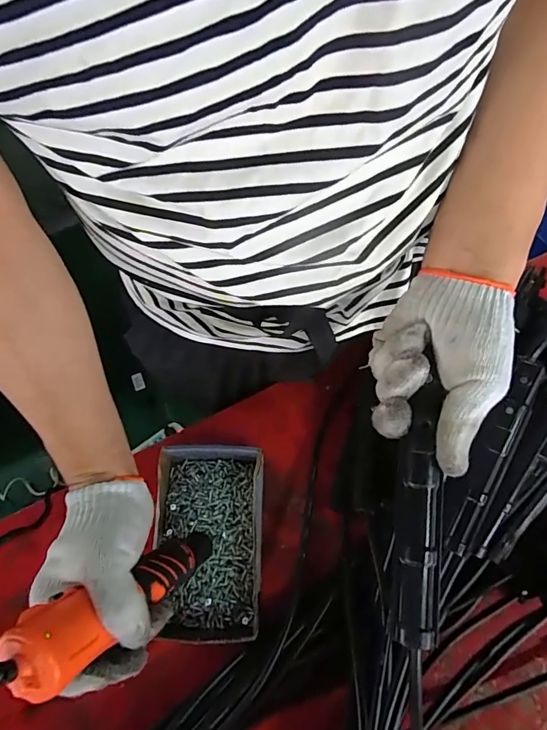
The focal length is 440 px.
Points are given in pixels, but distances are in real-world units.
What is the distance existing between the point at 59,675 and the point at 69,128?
0.30m

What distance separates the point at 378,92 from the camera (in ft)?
0.68

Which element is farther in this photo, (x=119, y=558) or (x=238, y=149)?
(x=119, y=558)

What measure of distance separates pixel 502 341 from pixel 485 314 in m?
0.02

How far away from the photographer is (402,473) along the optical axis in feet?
1.05

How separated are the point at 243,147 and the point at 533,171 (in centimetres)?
20.2

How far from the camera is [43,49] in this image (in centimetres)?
17.0

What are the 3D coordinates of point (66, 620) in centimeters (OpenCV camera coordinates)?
(-12.9, 15.9, 27.7)

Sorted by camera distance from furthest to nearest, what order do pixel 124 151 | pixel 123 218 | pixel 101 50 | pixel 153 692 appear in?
pixel 153 692 → pixel 123 218 → pixel 124 151 → pixel 101 50

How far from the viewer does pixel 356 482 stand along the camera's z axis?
0.52 metres

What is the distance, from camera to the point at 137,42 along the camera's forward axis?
174 millimetres

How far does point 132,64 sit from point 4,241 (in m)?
0.20

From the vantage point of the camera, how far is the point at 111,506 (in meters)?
0.34

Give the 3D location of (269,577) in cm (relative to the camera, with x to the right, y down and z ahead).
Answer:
(-0.4, 24.6, 51.3)

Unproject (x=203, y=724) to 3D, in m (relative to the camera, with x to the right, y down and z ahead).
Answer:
(-0.067, 0.341, 0.421)

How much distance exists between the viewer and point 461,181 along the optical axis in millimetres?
319

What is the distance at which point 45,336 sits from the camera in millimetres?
346

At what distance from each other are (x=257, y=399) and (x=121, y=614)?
1.171ft

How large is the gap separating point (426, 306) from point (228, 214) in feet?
0.51

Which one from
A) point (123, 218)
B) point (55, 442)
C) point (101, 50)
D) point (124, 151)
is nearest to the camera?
point (101, 50)

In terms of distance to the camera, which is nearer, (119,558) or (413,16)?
(413,16)

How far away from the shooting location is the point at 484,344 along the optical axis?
290 mm

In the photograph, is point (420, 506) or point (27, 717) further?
point (27, 717)
